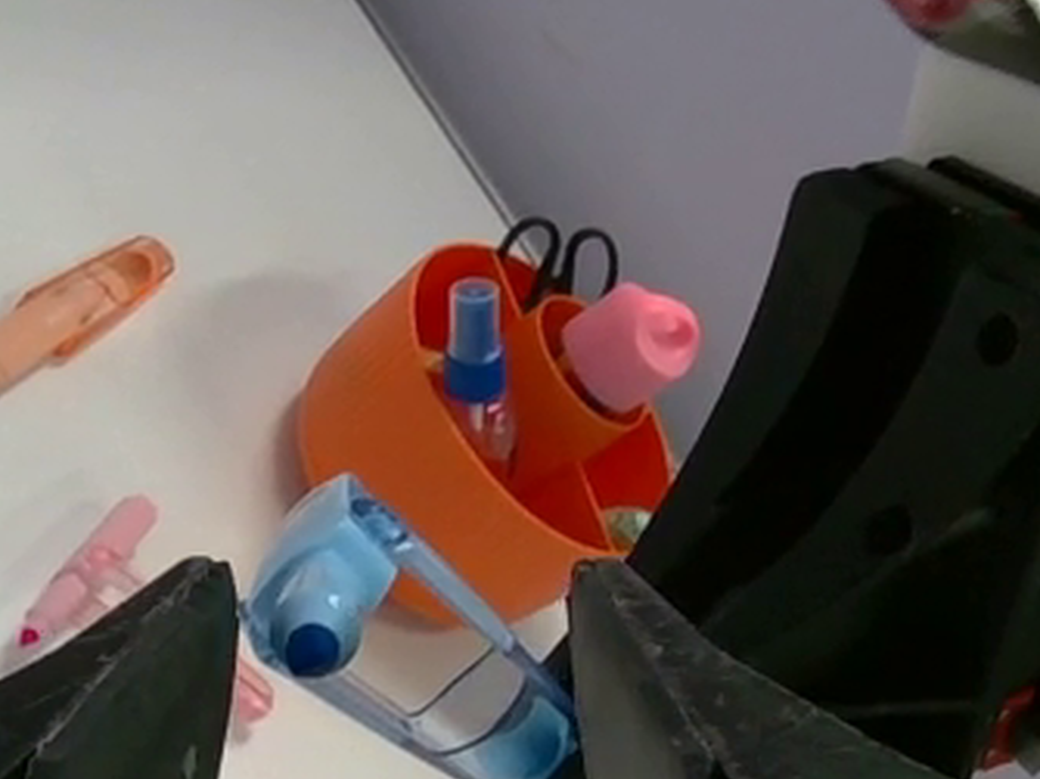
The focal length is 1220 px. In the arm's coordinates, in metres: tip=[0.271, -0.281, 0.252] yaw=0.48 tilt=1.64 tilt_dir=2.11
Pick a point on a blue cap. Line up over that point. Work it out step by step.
Blue cap: at (476, 355)
Where the gripper would land: (371, 602)
Error right in the image ≈ 0.118 m
Error up in the image ≈ 0.226 m
Image right, in the arm's axes = (cos(yaw), sin(yaw)) = (cos(0.48), sin(0.48)) = (0.887, 0.462)
Image up, in the arm's axes = (-sin(yaw), cos(yaw)) = (-0.462, 0.887)
Move = error right * image right + error up * image up = 0.118 * (0.887, 0.462) + 0.226 * (-0.462, 0.887) = (0.000, 0.255) m
Goal = tip + move = (0.271, -0.281) + (0.000, 0.255) = (0.271, -0.026) m
Distance to move = sqrt(0.000^2 + 0.255^2) = 0.255 m
Lined up before moving (within 0.02 m)? 0.255 >= 0.02, so no
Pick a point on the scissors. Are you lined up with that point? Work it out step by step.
Scissors: at (557, 259)
Where the gripper would land: (371, 602)
Error right in the image ≈ 0.171 m
Error up in the image ≈ 0.333 m
Image right, in the arm's axes = (cos(yaw), sin(yaw)) = (cos(0.48), sin(0.48)) = (0.887, 0.462)
Image up, in the arm's axes = (-sin(yaw), cos(yaw)) = (-0.462, 0.887)
Move = error right * image right + error up * image up = 0.171 * (0.887, 0.462) + 0.333 * (-0.462, 0.887) = (-0.002, 0.374) m
Goal = tip + move = (0.271, -0.281) + (-0.002, 0.374) = (0.269, 0.093) m
Distance to move = sqrt((-0.002)^2 + 0.374^2) = 0.374 m
Lined up (within 0.02 m)? 0.374 >= 0.02, so no
